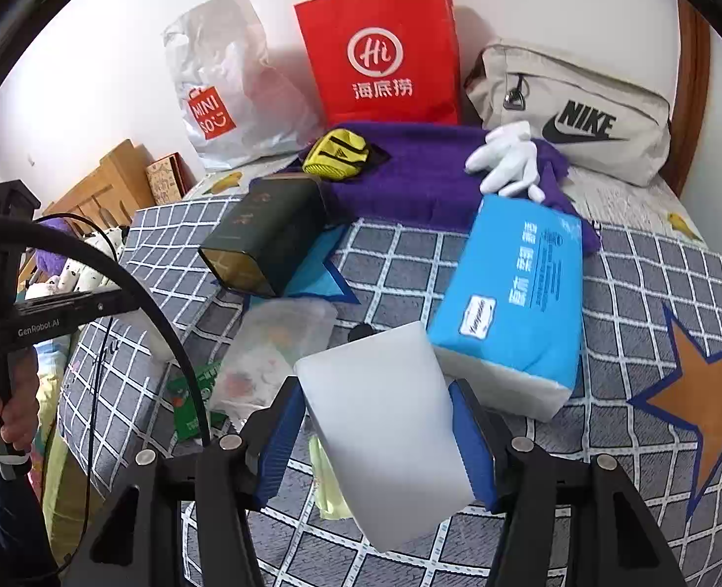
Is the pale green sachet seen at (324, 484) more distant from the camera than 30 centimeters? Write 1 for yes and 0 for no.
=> 0
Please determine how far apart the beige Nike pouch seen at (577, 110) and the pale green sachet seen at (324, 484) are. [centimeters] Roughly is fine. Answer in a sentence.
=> In the real scene, the beige Nike pouch seen at (577, 110) and the pale green sachet seen at (324, 484) are separated by 51 centimeters, point to point.
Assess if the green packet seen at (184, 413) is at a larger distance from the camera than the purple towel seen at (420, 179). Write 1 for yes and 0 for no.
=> 0
